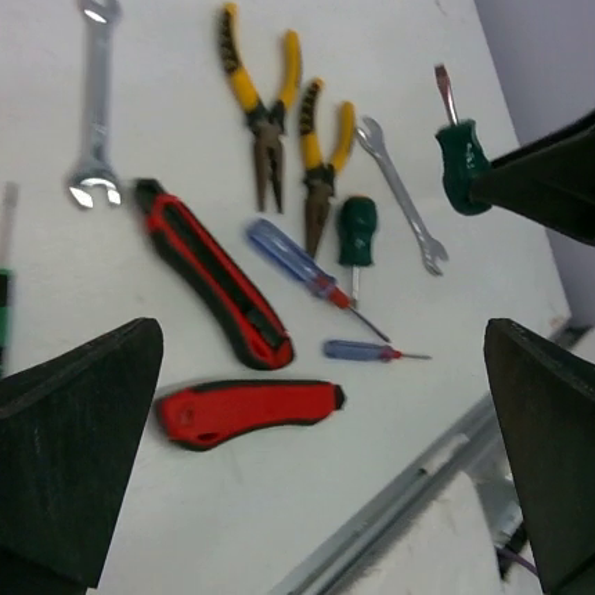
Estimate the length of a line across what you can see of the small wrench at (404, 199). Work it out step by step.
Real size: about 15.6 cm
Endpoints: (362, 121), (437, 261)
Size in pixels = sqrt((437 - 362)^2 + (261 - 121)^2) = 159 px
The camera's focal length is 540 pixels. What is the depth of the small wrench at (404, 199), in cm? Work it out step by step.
Depth = focal length * real size / size in pixels = 540 * 15.6 / 159 = 53.0 cm
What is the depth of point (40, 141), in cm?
30.1
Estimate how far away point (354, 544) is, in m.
0.41
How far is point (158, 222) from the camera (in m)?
0.33
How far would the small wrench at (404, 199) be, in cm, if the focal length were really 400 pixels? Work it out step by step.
Depth = focal length * real size / size in pixels = 400 * 15.6 / 159 = 39.2 cm
